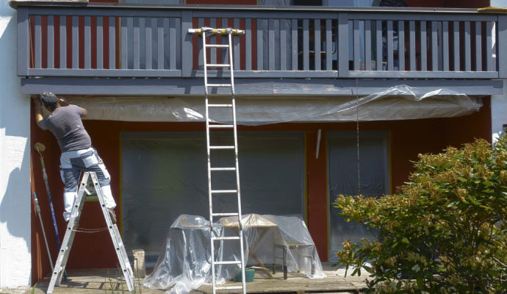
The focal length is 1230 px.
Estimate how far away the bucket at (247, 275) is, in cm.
1520.3
